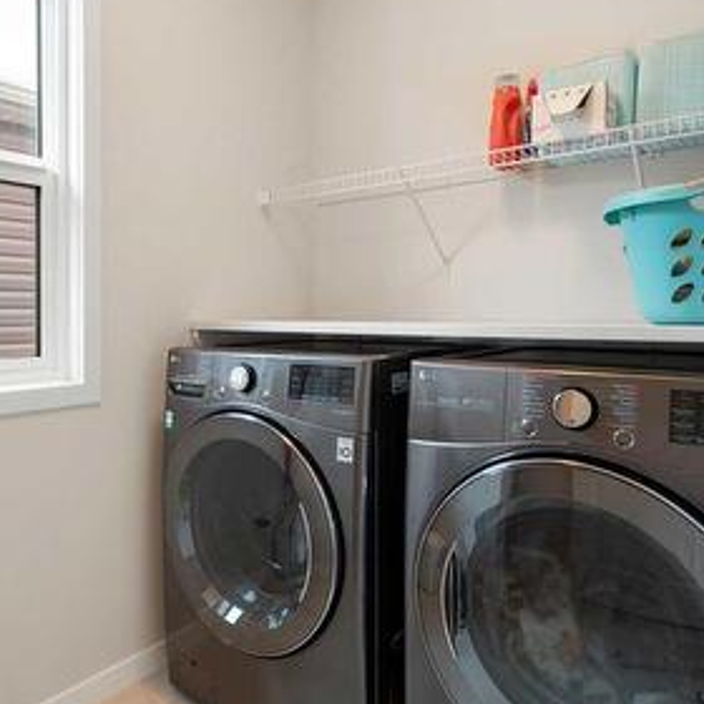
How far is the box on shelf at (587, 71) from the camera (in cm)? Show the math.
Opposite edges: (539, 88), (636, 88)
True span ≈ 24.5 cm
Span in the image = 636 - 539 = 97 px
Focal length ≈ 580 px
Distance = focal length · true span / span in the image = 580 · 24.5 / 97 = 146.5 cm
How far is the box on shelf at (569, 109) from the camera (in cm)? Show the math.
Opposite edges: (531, 113), (608, 113)
True span ≈ 19.4 cm
Span in the image = 608 - 531 = 77 px
Distance = focal length · true span / span in the image = 580 · 19.4 / 77 = 146.1 cm
